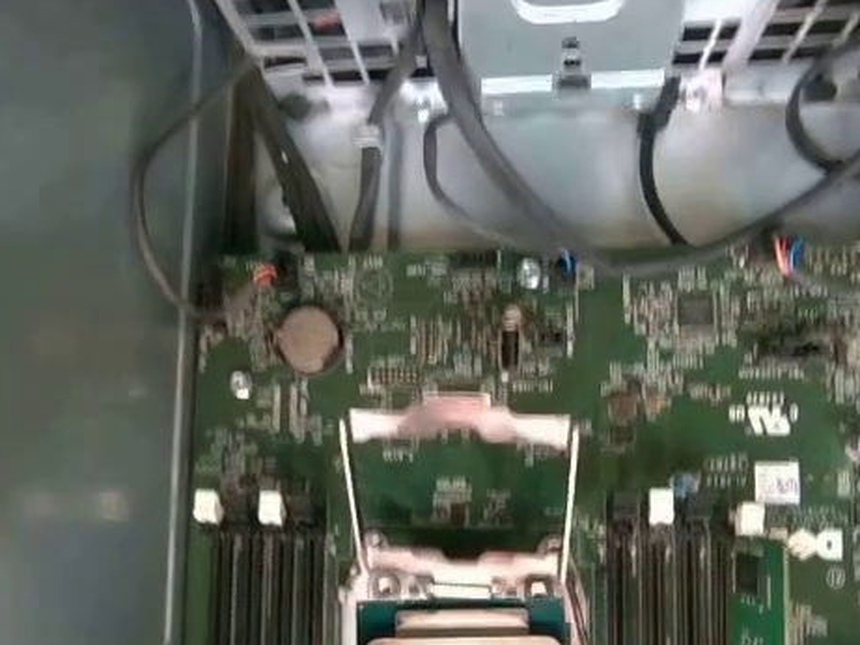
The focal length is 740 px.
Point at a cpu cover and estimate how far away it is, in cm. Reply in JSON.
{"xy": [454, 412], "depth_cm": 23.2}
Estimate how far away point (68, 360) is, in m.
0.182
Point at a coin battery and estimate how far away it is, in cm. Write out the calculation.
Pixel: (310, 338)
Edges: (307, 301), (307, 375)
Span in pixels = 375 - 301 = 74 px
Actual span: about 2.5 cm
Distance from the camera = focal length * actual span / span in pixels = 740 * 2.5 / 74 = 25.0 cm
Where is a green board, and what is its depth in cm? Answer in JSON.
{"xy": [707, 381], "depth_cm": 22.7}
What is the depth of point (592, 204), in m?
0.250
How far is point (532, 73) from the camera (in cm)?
16.0
